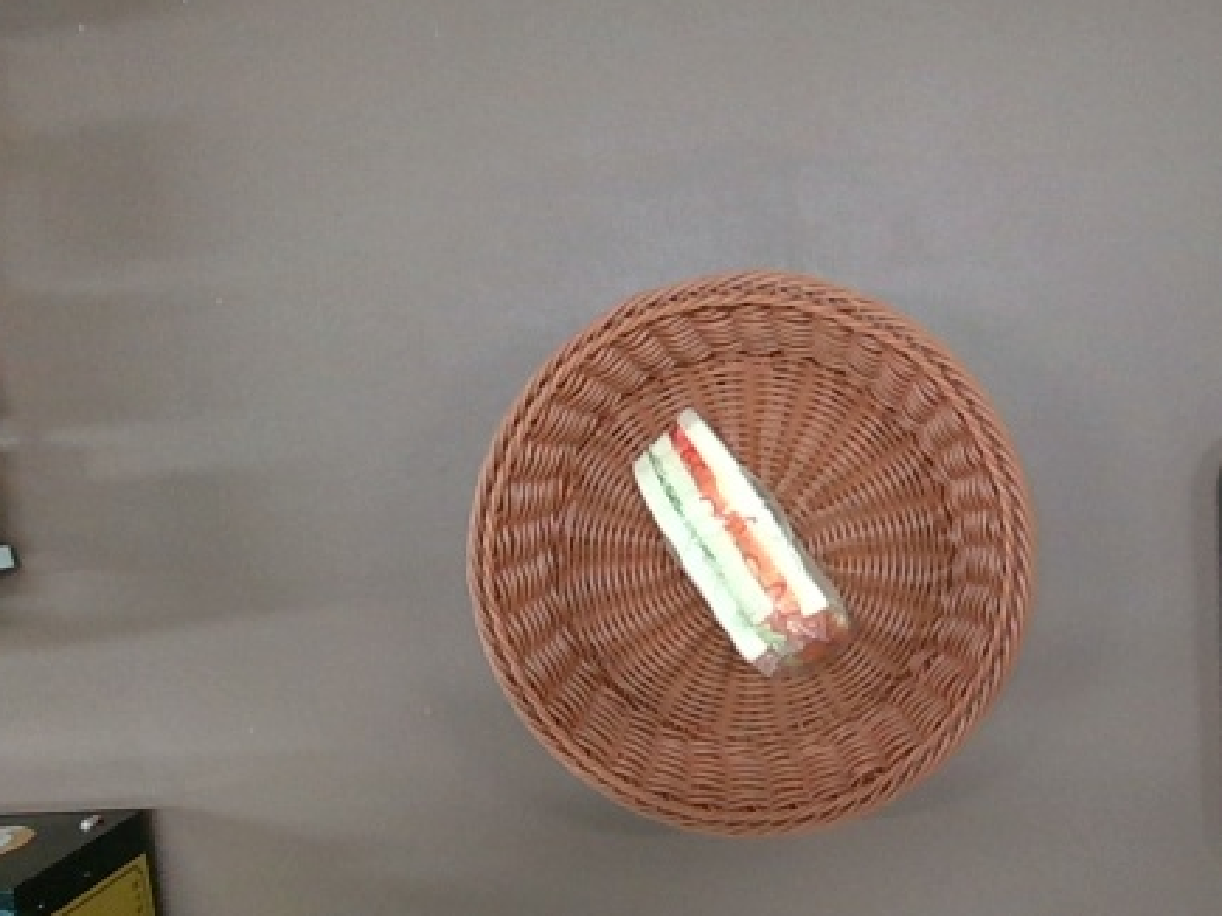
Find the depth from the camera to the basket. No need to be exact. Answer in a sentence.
The camera is separated from the basket by 60 centimetres.
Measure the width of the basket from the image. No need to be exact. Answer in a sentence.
Width-wise, the basket comes in at 29 centimetres.
